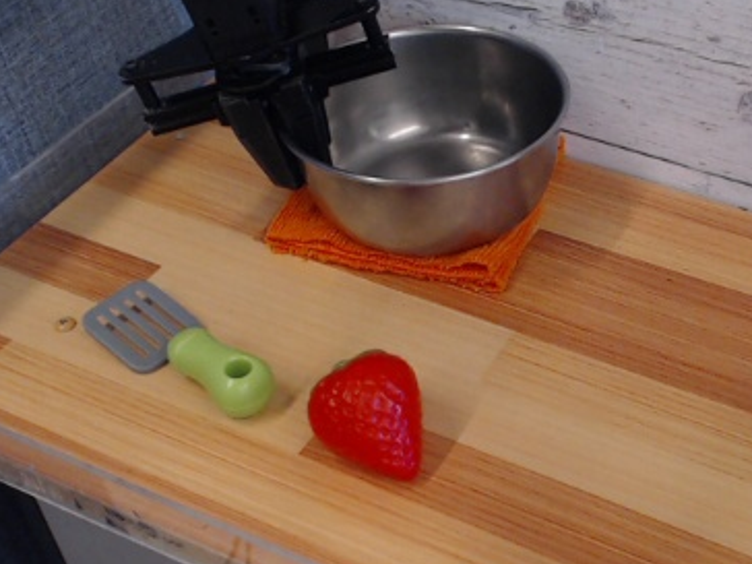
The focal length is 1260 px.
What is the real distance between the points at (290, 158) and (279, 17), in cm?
6.7
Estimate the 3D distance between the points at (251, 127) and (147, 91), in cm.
4.1
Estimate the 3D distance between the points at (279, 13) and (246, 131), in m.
0.048
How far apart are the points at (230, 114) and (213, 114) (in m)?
0.014
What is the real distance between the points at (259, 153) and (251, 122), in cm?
1.5
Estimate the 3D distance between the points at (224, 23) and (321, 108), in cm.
4.9
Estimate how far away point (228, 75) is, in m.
0.488
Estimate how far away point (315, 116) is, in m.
0.496
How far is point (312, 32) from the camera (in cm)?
47.5
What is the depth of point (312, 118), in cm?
49.6
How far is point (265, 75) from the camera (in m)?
0.496
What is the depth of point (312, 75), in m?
0.484
